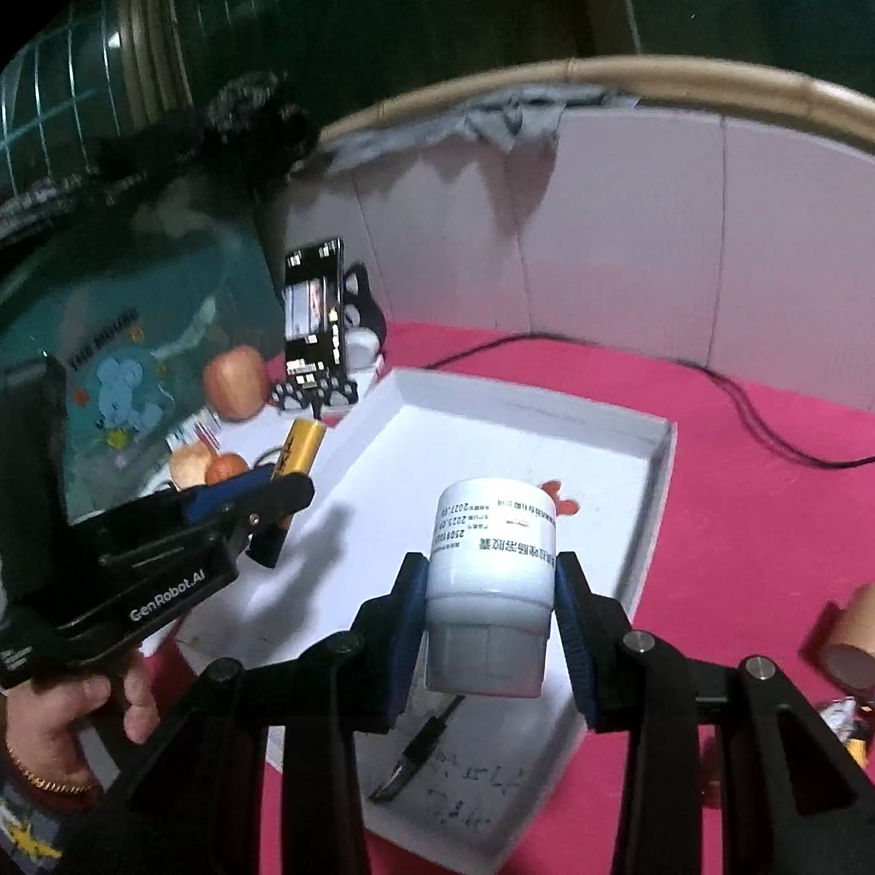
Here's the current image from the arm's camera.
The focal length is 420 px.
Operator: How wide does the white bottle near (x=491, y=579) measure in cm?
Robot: 3.4 cm
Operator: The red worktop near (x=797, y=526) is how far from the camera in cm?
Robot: 23.9 cm
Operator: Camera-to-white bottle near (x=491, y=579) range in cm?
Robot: 9.9 cm
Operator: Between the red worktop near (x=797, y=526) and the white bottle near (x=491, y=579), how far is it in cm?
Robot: 26.7 cm
